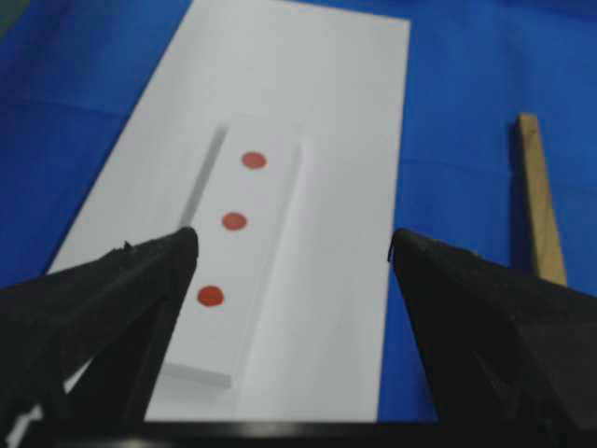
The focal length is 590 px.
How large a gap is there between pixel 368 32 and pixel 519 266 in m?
0.298

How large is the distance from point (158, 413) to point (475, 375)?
25.2 centimetres

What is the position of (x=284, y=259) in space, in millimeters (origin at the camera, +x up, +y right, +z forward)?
(-27, -2, 416)

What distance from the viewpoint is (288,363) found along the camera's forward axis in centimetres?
36.6

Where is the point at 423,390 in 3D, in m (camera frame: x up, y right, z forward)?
(-0.103, 0.082, 0.362)

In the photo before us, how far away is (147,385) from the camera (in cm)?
13.2

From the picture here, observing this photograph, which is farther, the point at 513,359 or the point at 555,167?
the point at 555,167

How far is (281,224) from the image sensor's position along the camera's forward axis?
1.414 feet

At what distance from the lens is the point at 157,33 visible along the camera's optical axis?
0.578m

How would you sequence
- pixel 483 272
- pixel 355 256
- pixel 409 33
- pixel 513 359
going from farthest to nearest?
pixel 409 33, pixel 355 256, pixel 483 272, pixel 513 359

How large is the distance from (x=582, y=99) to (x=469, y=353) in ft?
1.686

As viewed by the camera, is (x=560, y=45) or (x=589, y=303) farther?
(x=560, y=45)

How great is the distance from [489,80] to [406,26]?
0.108 m

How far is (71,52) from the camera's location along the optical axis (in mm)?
549

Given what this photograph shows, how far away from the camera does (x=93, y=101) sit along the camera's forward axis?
0.509 meters

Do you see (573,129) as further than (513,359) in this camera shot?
Yes

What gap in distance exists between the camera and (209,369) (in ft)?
1.113

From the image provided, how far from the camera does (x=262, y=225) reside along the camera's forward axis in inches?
16.22

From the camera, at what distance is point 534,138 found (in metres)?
0.513

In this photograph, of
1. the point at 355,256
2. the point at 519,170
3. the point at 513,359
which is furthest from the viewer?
the point at 519,170

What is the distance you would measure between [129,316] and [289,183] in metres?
0.336

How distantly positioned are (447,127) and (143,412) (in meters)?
0.444

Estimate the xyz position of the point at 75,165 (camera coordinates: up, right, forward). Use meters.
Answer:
(0.043, -0.165, 0.460)
